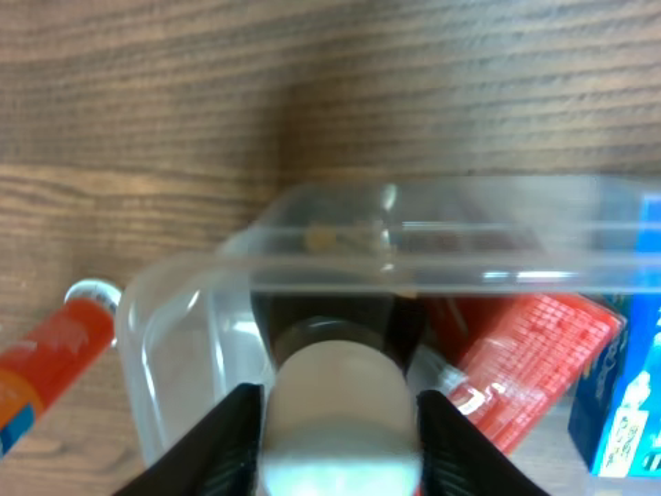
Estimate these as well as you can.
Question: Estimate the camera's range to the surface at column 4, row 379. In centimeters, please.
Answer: Roughly 15.5 cm.

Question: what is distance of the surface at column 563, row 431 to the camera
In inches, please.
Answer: Close to 8.4 in.

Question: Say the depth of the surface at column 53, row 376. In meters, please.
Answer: The surface at column 53, row 376 sits about 0.168 m away.

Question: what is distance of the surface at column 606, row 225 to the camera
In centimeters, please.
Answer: 17.2 cm.

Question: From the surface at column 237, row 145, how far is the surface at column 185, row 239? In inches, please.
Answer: roughly 1.9 in

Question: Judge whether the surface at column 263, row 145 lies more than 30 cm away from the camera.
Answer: Nope

